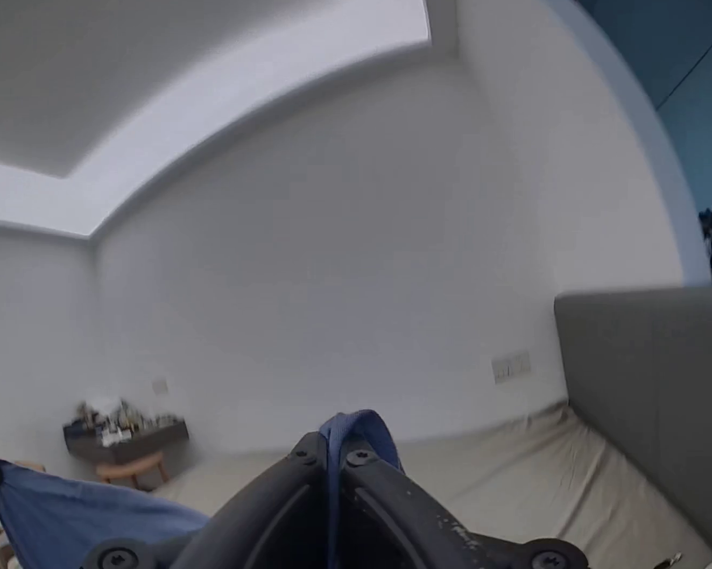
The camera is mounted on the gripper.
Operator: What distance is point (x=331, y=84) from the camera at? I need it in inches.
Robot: 57.8
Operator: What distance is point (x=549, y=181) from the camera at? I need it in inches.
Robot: 39.9
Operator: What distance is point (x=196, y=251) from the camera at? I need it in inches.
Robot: 69.8
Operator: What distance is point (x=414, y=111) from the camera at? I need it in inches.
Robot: 56.5
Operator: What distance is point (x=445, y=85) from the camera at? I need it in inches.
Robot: 54.9
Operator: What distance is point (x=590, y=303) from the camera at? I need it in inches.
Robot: 32.4
